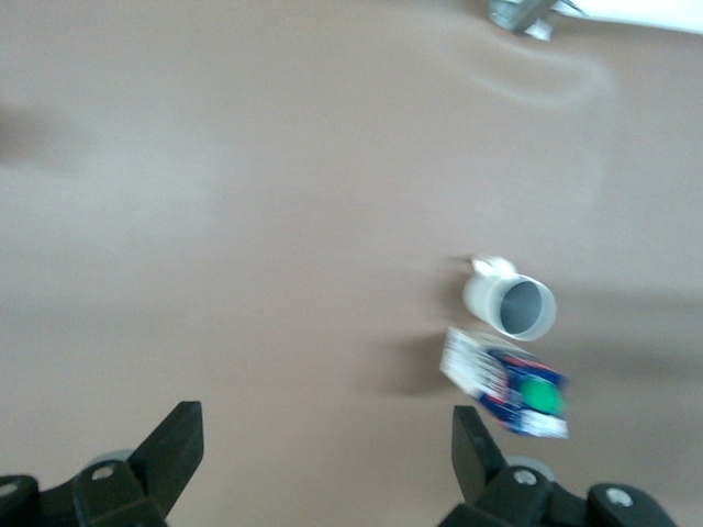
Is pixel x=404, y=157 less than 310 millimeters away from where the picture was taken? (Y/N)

N.

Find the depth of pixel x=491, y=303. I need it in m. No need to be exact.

0.55 meters.

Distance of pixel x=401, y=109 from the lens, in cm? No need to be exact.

I'd say 61 centimeters.

